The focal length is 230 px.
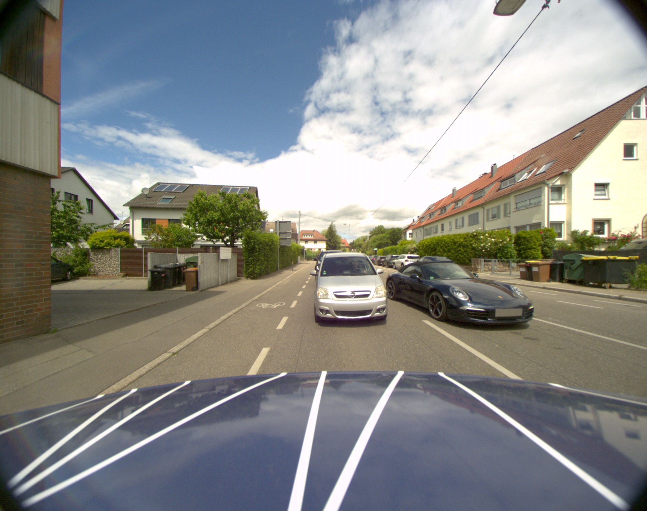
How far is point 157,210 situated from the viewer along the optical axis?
24389 mm

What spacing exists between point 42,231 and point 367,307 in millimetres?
6336

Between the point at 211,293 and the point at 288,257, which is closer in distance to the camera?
the point at 211,293

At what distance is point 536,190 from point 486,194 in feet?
33.8

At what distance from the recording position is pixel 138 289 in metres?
10.6

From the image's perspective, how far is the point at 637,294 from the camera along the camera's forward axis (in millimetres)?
8619

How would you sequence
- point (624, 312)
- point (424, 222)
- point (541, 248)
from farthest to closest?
1. point (424, 222)
2. point (541, 248)
3. point (624, 312)

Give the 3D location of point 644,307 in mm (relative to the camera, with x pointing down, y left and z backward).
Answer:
(1554, -10111, -7192)

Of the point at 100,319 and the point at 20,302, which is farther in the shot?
the point at 100,319

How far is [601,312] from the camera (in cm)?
657

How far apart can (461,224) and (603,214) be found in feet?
53.0

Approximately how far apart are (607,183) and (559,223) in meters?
4.16

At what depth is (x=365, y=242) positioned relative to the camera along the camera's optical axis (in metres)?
67.7

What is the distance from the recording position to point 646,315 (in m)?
6.10

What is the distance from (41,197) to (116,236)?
13.3 meters

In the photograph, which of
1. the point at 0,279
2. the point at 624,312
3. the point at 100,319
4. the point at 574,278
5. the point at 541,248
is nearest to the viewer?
the point at 0,279

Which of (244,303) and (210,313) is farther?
(244,303)

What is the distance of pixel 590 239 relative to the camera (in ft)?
54.7

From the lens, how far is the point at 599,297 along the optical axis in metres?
8.31

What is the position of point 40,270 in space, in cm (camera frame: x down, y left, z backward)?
(24, 529, -422)

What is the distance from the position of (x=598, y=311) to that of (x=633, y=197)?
1986 cm

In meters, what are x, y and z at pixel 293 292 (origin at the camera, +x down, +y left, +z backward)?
(1.57, 1.40, -10.35)

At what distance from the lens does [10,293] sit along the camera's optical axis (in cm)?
385
